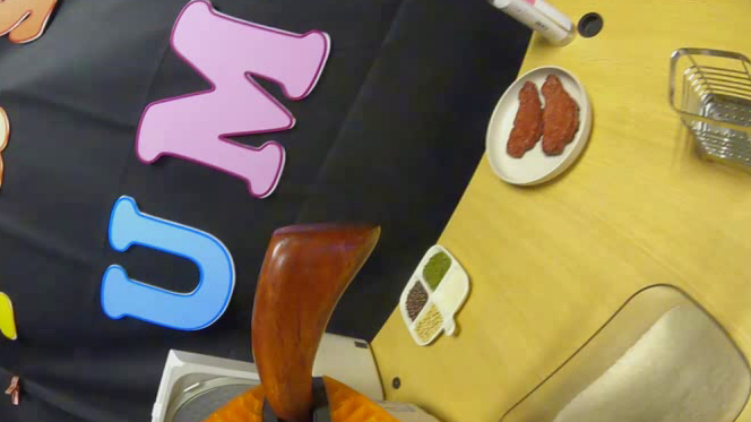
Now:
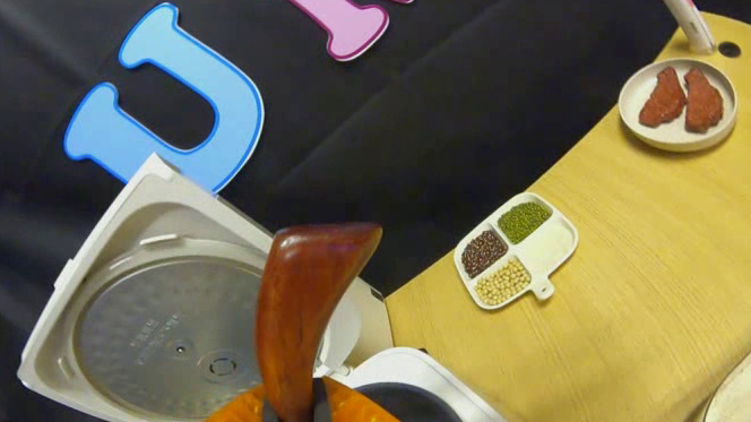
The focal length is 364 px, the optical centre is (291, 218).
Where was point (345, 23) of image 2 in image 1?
[254, 167]
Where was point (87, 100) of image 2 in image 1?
[105, 279]
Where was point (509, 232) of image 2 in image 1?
[429, 281]
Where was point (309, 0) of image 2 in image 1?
[219, 159]
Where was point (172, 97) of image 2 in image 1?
[163, 263]
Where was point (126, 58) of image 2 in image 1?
[116, 244]
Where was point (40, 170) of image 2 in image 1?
[94, 329]
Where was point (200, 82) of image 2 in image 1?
[177, 247]
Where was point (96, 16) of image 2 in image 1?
[75, 215]
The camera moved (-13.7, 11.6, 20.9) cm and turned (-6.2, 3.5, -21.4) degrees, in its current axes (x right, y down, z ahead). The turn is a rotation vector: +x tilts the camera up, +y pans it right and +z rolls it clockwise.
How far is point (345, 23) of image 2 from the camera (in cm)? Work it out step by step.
Same point in image 1: (254, 167)
Lens distortion: too large to triangulate
Depth ≈ 45.5 cm
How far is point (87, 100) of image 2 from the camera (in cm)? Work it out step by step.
Same point in image 1: (105, 279)
Lens distortion: too large to triangulate
Depth ≈ 49.8 cm
